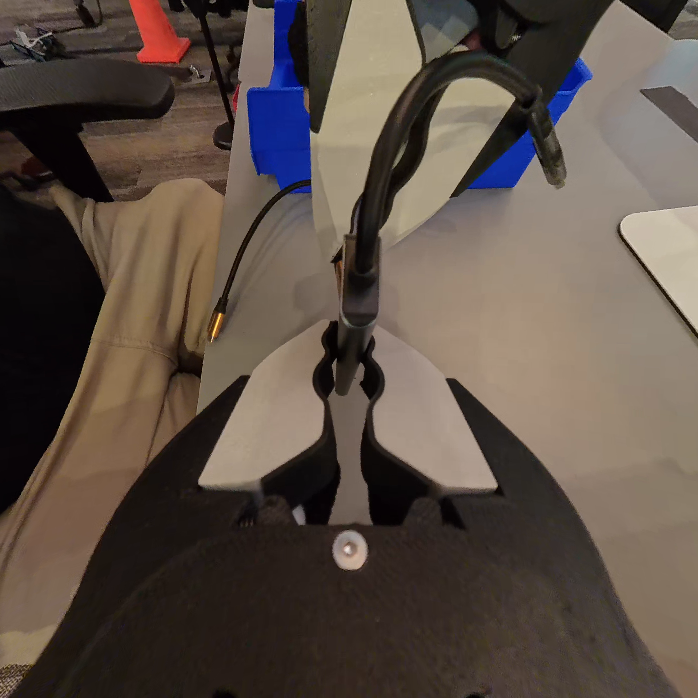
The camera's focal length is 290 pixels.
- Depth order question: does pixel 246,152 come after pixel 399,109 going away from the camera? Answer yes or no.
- Yes.
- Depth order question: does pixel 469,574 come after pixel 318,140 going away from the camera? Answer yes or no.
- No.
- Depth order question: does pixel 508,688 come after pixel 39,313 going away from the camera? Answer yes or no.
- No.
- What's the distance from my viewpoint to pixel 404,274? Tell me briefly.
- Pixel 404,274 has a depth from the camera of 282 millimeters.
